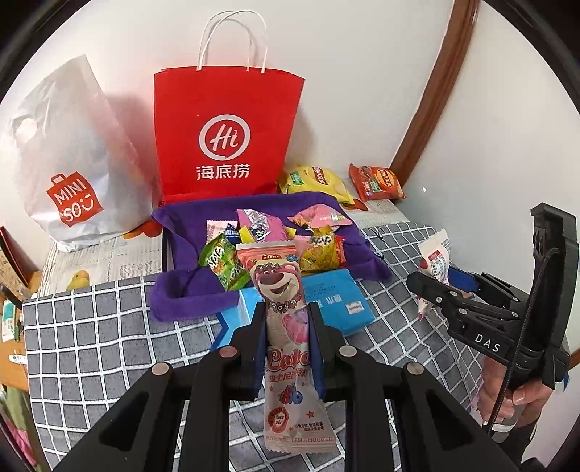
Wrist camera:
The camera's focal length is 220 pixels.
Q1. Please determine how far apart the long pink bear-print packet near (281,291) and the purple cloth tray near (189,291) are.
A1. approx 22.7 centimetres

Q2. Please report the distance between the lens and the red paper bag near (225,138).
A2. It's about 32.0 centimetres away.

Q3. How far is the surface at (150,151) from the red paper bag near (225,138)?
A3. roughly 17.6 centimetres

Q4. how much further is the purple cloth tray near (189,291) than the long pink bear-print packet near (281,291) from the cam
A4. That's about 18.0 centimetres.

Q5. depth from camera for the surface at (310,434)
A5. About 7.0 centimetres.

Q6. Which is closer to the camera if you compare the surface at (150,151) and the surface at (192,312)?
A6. The surface at (192,312) is the nearer one.

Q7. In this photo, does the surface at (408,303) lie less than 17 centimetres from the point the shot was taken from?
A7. no

